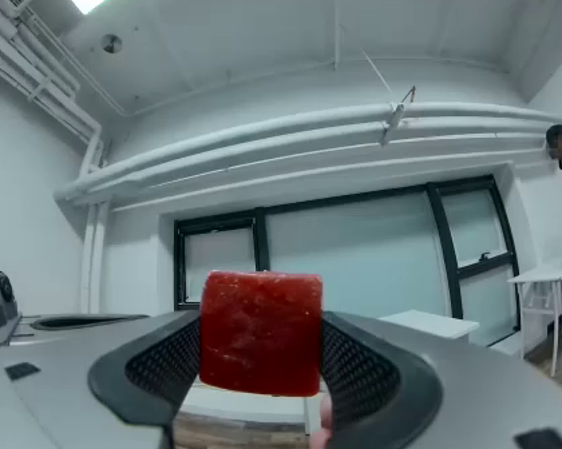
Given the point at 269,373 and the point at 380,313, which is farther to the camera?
the point at 380,313

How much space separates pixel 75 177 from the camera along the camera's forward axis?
1574 mm

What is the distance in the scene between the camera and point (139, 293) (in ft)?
5.13

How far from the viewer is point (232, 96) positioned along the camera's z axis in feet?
6.08

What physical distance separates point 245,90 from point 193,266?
1932 millimetres

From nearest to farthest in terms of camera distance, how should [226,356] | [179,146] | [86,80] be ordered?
[226,356], [179,146], [86,80]

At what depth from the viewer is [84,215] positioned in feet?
5.74

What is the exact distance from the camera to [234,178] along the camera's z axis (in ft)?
5.56

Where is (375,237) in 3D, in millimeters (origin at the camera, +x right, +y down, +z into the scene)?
(865, 119, 1801)

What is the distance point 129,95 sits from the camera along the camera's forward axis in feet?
5.83

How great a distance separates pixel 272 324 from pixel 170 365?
4.7cm

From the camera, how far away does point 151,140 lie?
1847 millimetres

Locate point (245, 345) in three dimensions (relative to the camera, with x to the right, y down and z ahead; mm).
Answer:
(-16, 60, 90)

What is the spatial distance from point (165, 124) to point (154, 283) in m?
1.69

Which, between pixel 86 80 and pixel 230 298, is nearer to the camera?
pixel 230 298

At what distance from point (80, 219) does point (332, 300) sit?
282.7cm

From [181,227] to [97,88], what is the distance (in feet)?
6.35

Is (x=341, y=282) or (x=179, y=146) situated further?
(x=341, y=282)

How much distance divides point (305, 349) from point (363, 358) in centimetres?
3.3

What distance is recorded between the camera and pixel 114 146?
193.1 centimetres

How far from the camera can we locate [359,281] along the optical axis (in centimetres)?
173.2

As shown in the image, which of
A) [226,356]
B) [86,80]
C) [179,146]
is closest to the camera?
[226,356]

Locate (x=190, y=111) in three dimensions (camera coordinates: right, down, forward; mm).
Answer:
(-956, -1229, 1873)
